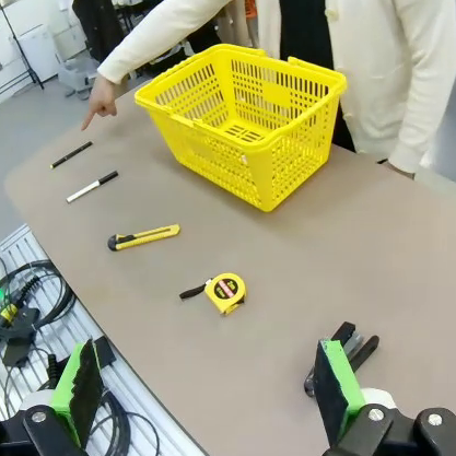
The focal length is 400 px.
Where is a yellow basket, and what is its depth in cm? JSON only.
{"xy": [244, 117], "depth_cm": 91.1}
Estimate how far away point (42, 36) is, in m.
3.606
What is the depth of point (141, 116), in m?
1.073
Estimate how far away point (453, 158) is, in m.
1.902
